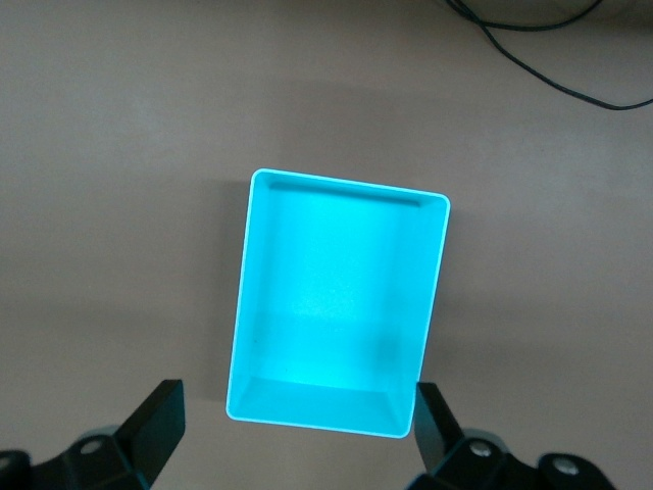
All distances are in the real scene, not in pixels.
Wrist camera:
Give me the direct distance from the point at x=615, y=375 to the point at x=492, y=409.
About 19.9 cm.
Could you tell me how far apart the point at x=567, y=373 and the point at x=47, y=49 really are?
About 88.8 cm.
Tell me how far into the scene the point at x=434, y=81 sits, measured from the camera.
About 55.1 cm.
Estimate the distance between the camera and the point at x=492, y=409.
About 60.7 cm.
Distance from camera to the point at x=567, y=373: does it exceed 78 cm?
No.
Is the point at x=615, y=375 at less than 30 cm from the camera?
No.
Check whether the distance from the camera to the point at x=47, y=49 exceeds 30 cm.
Yes.
